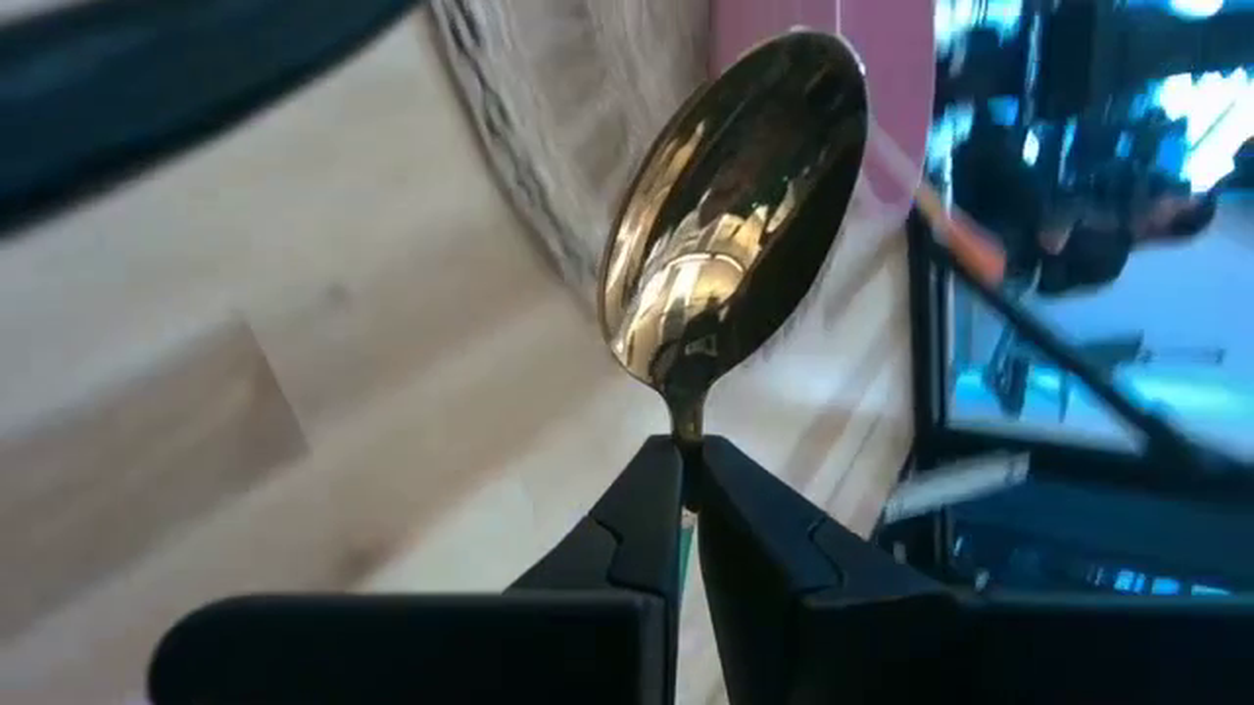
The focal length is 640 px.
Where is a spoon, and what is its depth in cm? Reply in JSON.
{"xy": [725, 232], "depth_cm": 10.6}
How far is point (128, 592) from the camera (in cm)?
13.6
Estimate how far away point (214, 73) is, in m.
0.140
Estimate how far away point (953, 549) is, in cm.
71.9
